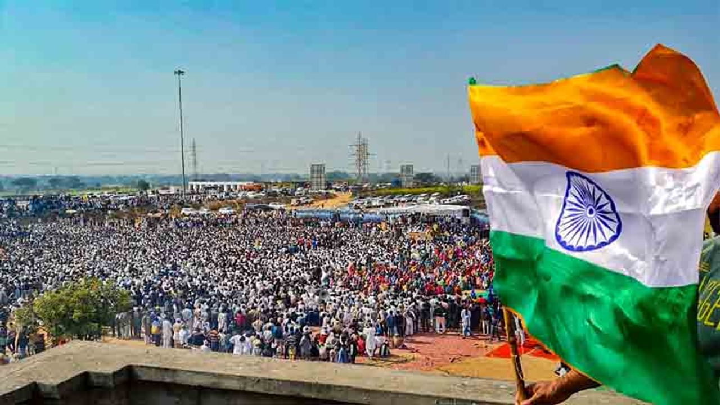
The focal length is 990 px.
**is the ashoka chakra over 0.4 m wide**
No

**So how far is the flag pole at [514, 354] from the ashoka chakra at [586, 216]? No need to be exact. Tell me briefly.**
Straight line: 0.4 m.

